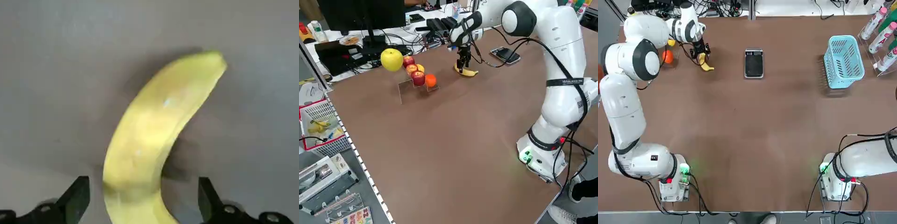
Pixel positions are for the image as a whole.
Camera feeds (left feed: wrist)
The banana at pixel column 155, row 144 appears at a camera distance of twelve centimetres.
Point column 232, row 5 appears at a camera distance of twelve centimetres.
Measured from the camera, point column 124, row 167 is thirteen centimetres away.
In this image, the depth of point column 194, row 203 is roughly seventeen centimetres.
